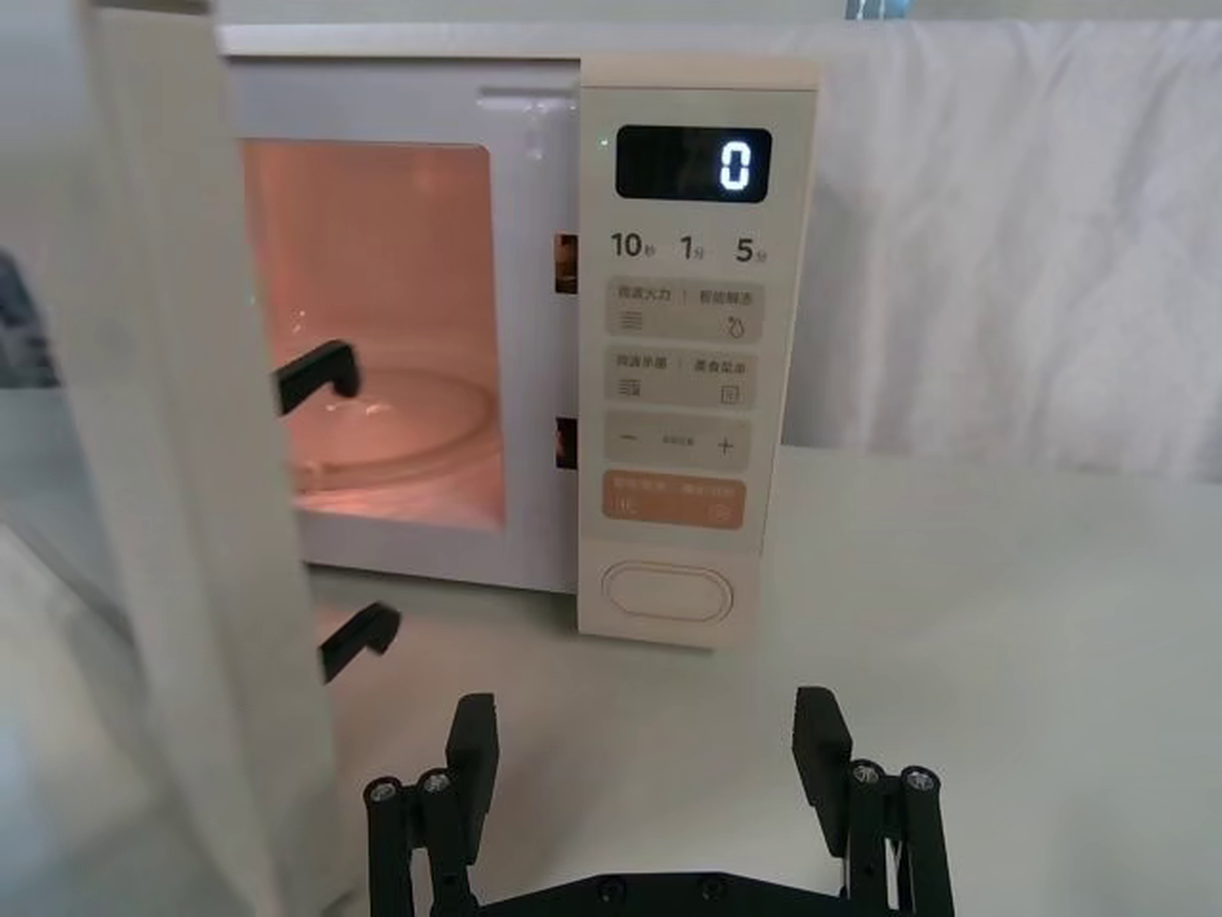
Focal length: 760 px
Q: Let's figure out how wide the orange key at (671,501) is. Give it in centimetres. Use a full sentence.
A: Measured across, the orange key at (671,501) comes to 2.3 centimetres.
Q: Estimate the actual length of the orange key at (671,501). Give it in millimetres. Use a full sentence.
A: The longest measurement of the orange key at (671,501) is around 57 millimetres.
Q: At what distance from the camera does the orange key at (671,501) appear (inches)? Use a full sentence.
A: The depth of the orange key at (671,501) is 12.2 inches.
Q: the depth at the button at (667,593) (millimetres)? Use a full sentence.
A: From the lens, the button at (667,593) is about 329 millimetres away.
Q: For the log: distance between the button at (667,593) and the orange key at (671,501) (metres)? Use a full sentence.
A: The straight-line distance between the button at (667,593) and the orange key at (671,501) is 0.045 metres.
